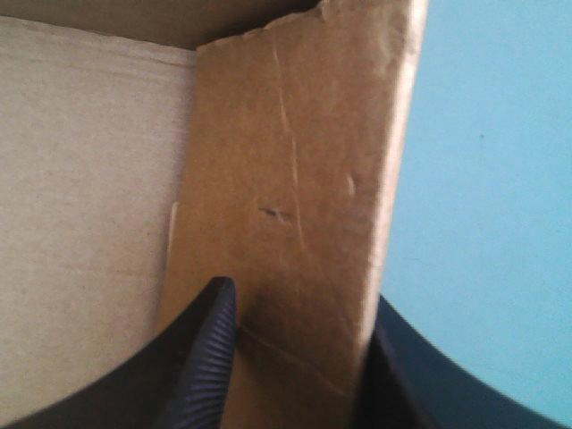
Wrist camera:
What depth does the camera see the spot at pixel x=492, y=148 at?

Its depth is about 8.3 inches.

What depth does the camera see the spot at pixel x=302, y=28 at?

Its depth is about 4.4 inches.

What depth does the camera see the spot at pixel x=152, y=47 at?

Its depth is about 7.1 inches.

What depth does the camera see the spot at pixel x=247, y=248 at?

Its depth is about 5.0 inches.

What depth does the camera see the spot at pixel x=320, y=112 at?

Its depth is about 4.0 inches.

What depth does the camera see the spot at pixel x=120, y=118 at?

Its depth is about 7.1 inches.

